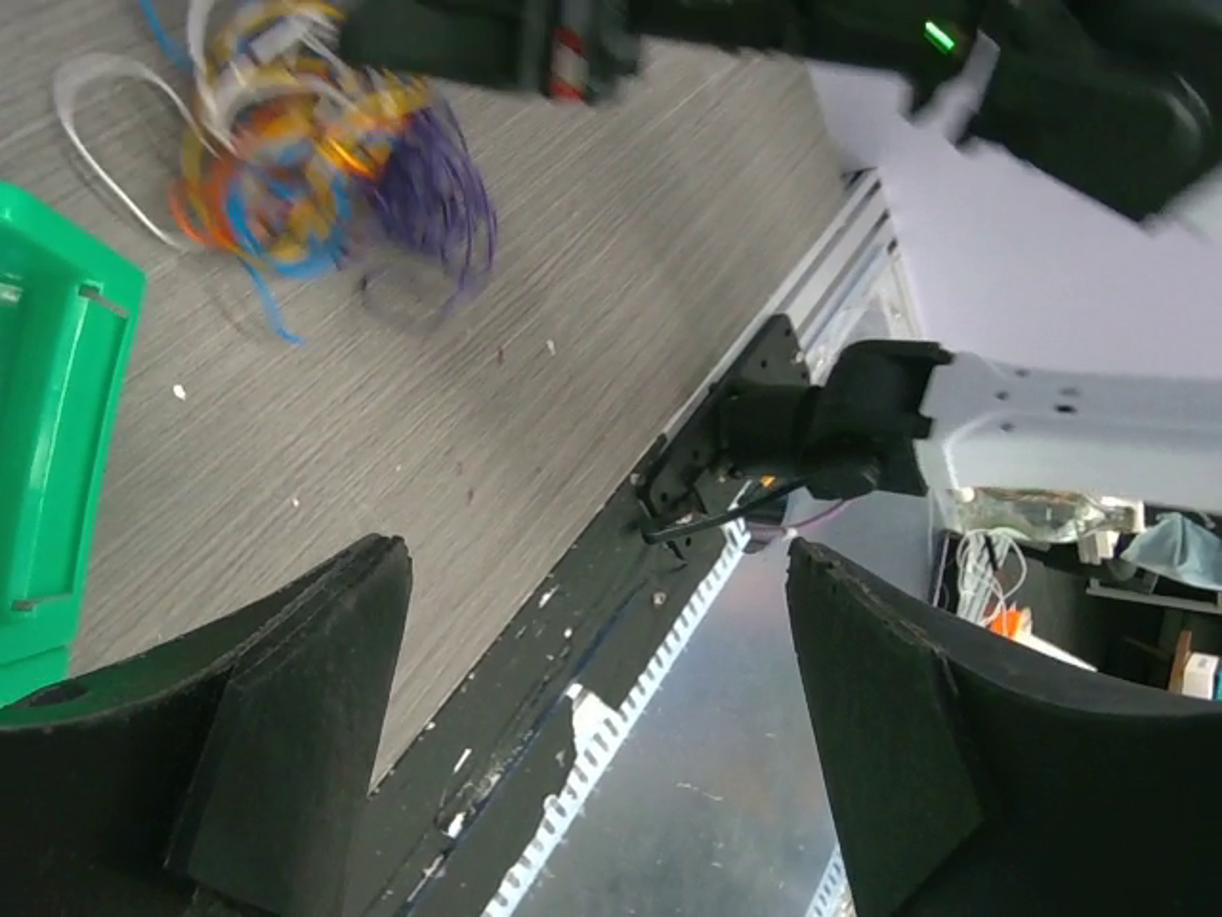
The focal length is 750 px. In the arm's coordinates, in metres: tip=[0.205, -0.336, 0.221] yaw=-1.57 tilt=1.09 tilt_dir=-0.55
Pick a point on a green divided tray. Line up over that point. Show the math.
Green divided tray: at (69, 295)
Spot straight below the gripper: (227, 501)
Gap right in the picture ≈ -0.059 m
Gap up in the picture ≈ 0.065 m
Picture right, in the arm's axes = (cos(yaw), sin(yaw)) = (cos(-1.57), sin(-1.57)) = (0.001, -1.000)
Picture up, in the arm's axes = (-sin(yaw), cos(yaw)) = (1.000, 0.001)
Move = gap right × picture right + gap up × picture up = -0.059 × (0.001, -1.000) + 0.065 × (1.000, 0.001) = (0.065, 0.059) m
Target = tip + move = (0.205, -0.336) + (0.065, 0.059) = (0.270, -0.277) m
Length of the move = √(0.065² + 0.059²) = 0.088 m
Already lined up (within 0.02 m)? 0.088 ≥ 0.02, so no
